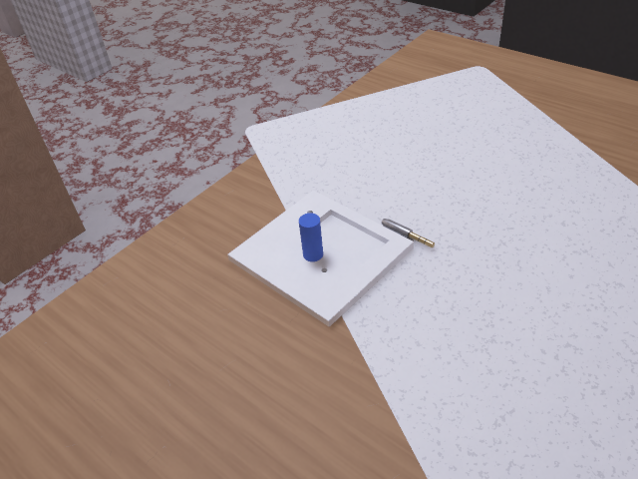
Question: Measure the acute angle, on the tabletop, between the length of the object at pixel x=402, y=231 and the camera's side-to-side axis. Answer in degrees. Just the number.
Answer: 40

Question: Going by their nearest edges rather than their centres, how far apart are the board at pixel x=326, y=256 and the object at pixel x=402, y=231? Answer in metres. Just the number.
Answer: 0.004

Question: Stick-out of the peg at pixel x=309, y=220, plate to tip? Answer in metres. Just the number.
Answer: 0.049

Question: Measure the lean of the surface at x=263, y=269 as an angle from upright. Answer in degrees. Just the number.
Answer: 89

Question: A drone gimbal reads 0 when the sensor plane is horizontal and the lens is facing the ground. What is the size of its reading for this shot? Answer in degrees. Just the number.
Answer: 47

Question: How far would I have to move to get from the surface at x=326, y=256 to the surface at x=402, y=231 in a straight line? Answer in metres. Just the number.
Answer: 0.089

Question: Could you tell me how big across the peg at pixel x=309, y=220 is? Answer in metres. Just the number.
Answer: 0.022

